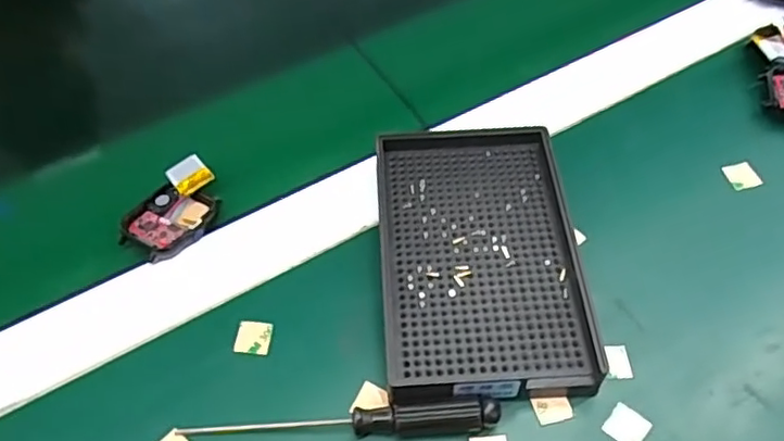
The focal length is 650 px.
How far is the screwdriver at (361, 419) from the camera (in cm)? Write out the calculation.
Edge pixels: (181, 435), (501, 407)
Physical span parallel to the image plane: about 13.3 cm
Apparent span = sqrt((501 - 181)^2 + (435 - 407)^2) = 321 px
Depth = focal length * physical span / apparent span = 650 * 13.3 / 321 = 26.9 cm
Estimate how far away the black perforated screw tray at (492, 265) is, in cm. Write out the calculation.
Edge pixels: (503, 129), (503, 398)
Physical span parallel to the image plane: about 12.9 cm
Apparent span = 398 - 129 = 269 px
Depth = focal length * physical span / apparent span = 650 * 12.9 / 269 = 31.2 cm
